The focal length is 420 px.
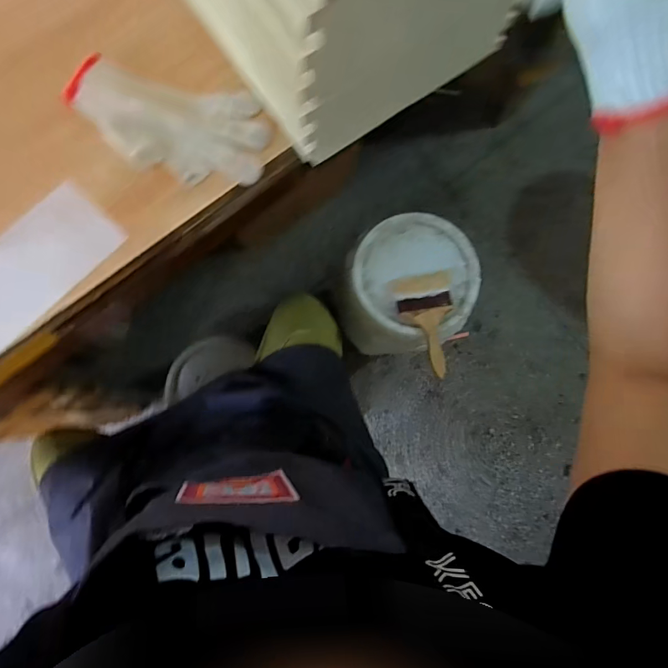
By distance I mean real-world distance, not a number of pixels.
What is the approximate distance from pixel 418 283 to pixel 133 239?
0.525 metres

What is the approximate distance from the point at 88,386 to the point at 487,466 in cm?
103.6

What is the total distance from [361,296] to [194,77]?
1.473 feet

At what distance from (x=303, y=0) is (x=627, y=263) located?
0.274 meters

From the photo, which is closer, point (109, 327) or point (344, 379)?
point (344, 379)

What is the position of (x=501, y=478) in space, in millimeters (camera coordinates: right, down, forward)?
(476, 411, 1180)

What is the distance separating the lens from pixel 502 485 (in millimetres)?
1183

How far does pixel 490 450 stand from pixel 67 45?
4.117ft

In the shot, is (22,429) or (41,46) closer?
(41,46)

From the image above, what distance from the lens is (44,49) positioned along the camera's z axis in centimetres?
46.1

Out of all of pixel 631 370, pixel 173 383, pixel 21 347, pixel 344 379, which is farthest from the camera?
pixel 173 383

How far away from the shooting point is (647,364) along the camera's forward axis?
0.279 meters

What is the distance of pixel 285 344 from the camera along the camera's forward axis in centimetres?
68.7

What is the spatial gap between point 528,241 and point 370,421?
0.725 metres

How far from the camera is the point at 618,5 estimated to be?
0.195 m

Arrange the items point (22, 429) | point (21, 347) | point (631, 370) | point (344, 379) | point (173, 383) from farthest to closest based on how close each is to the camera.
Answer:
point (173, 383) → point (22, 429) → point (344, 379) → point (21, 347) → point (631, 370)

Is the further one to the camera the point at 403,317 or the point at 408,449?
the point at 408,449

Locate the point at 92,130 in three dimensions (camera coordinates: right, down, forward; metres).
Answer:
(-0.259, -0.219, 0.455)

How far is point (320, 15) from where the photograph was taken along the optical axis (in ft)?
0.923

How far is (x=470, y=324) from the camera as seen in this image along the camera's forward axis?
1271mm

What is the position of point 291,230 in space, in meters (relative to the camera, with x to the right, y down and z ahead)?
(-0.127, -0.309, 1.247)

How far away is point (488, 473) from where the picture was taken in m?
1.189

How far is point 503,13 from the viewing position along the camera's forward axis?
0.422 meters
